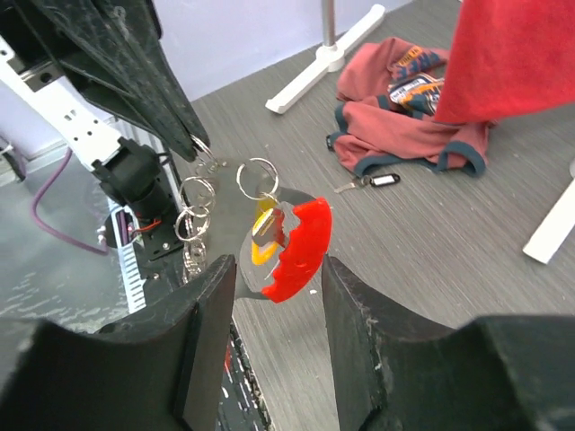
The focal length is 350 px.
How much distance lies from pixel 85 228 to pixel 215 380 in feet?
2.023

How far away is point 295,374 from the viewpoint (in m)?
0.432

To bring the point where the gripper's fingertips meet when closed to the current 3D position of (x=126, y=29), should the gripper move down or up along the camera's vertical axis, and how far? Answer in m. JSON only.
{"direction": "up", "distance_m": 0.098}

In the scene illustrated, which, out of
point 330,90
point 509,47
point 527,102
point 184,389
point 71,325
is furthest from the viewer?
point 330,90

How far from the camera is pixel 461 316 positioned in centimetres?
43.0

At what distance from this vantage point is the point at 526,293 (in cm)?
43.0

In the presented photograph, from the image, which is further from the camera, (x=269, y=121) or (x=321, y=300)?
(x=269, y=121)

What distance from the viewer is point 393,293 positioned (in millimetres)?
461

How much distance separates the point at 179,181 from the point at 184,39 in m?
0.312

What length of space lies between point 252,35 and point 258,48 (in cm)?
3.2

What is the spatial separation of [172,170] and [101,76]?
1.617 feet

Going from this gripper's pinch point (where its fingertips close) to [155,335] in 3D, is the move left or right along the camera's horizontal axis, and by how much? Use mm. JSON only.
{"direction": "left", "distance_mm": 21}

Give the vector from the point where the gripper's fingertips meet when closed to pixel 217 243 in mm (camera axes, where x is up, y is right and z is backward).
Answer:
(4, -35, -56)

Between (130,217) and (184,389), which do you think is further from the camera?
(130,217)

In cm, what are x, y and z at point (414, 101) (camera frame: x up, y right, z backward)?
(18.7, 20.8, -55.3)

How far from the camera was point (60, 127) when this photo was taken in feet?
1.444

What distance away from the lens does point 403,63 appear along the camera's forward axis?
56.6 centimetres

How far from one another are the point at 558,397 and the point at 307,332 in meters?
0.445

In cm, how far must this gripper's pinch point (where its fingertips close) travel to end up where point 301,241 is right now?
7.0

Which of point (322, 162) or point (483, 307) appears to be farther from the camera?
point (322, 162)

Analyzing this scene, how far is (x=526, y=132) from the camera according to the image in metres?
0.552

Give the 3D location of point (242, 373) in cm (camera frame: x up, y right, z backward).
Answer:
(-19.4, -5.1, -44.5)

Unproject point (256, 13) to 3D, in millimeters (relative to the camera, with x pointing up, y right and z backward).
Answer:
(435, -55, -740)

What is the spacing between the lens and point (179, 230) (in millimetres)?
571

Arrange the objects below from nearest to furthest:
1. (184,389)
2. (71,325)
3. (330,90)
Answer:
(184,389)
(71,325)
(330,90)

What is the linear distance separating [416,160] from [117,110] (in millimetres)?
479

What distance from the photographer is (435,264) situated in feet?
1.544
